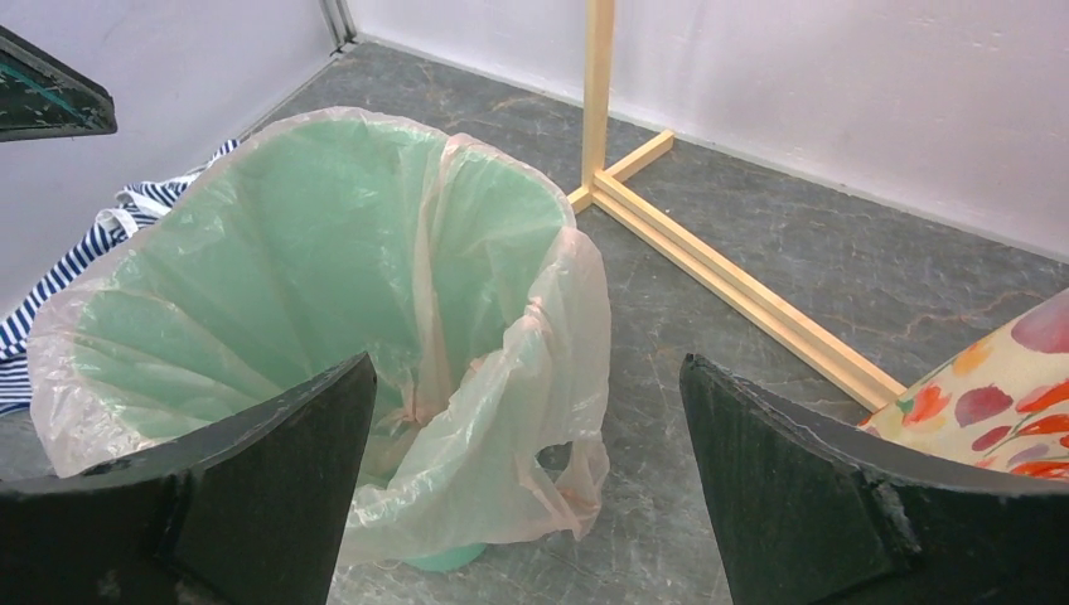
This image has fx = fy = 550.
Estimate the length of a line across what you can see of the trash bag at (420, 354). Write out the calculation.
Actual span ≈ 27.6 cm
Endpoints: (105, 257), (605, 411)
Span in pixels = √((605 − 105)² + (411 − 257)²) = 523 px
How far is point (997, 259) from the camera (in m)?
0.573
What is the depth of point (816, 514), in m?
0.079
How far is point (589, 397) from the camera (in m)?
0.312
